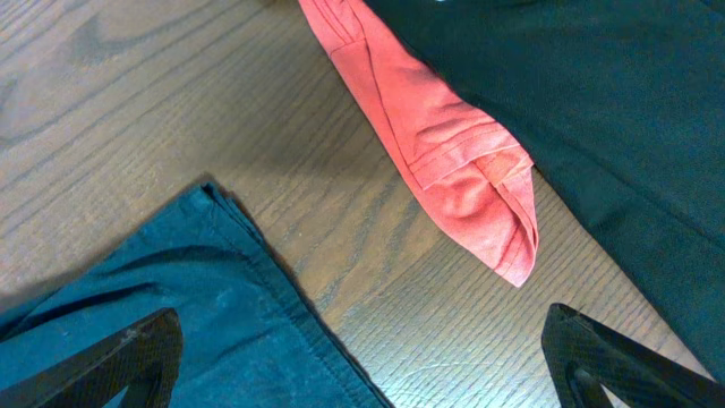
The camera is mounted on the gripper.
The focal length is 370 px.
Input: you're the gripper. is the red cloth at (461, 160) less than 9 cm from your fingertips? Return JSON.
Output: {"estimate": false}
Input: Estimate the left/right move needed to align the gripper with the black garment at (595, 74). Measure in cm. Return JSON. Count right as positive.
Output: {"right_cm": 14.6}
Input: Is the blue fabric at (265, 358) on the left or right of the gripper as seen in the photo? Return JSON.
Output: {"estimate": "left"}
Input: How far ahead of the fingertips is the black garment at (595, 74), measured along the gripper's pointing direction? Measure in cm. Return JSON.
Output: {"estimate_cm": 16.8}
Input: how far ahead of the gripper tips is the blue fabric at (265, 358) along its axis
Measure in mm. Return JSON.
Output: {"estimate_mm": 93}
